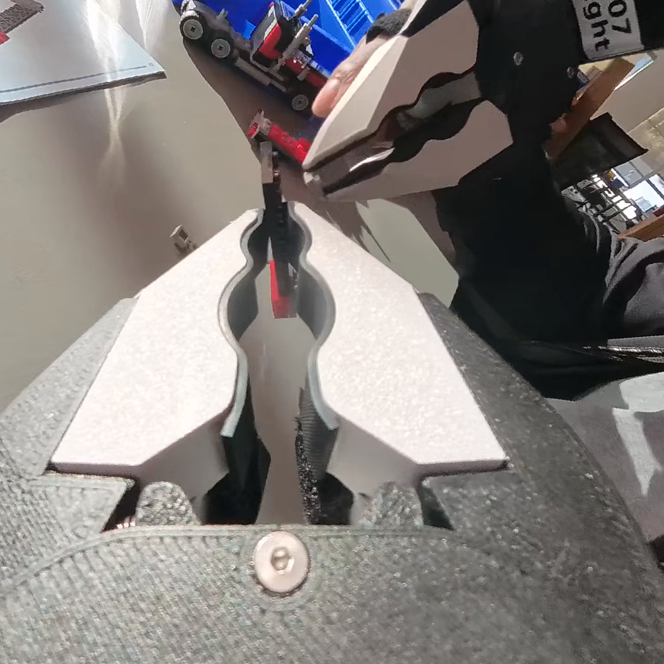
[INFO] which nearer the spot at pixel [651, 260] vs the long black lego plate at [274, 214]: the long black lego plate at [274, 214]
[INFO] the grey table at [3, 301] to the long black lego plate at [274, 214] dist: 94 millimeters
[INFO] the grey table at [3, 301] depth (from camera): 136 millimeters
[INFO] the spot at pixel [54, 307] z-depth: 148 millimeters
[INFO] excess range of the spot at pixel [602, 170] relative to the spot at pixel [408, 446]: 2076 millimeters
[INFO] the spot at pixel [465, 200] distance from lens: 347 millimeters
